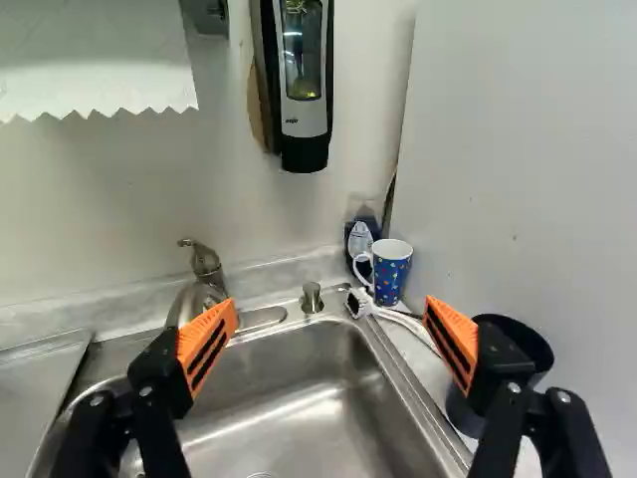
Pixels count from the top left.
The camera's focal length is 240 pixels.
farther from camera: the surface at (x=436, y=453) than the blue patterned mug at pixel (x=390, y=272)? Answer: No
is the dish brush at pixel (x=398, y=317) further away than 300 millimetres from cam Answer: Yes
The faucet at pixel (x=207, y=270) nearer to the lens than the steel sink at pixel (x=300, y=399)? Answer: Yes
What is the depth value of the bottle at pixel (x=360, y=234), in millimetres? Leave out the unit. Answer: 559
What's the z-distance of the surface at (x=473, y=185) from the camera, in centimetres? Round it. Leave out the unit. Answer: 36
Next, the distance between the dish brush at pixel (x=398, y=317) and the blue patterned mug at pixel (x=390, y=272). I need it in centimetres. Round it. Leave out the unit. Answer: 10
